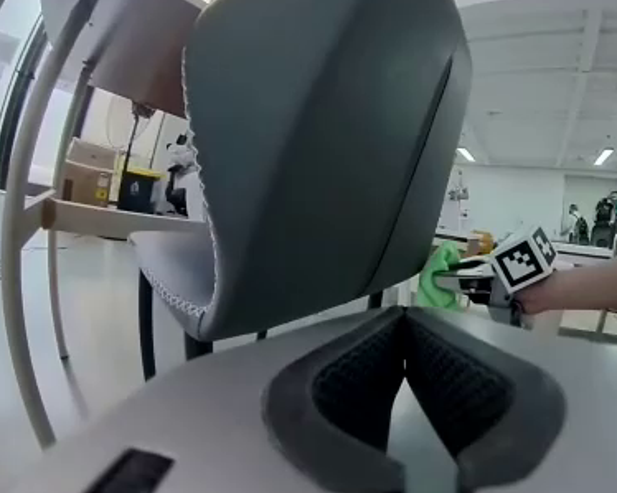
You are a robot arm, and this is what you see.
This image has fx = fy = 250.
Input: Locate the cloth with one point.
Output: 439,274
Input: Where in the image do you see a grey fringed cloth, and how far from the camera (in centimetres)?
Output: no grey fringed cloth visible
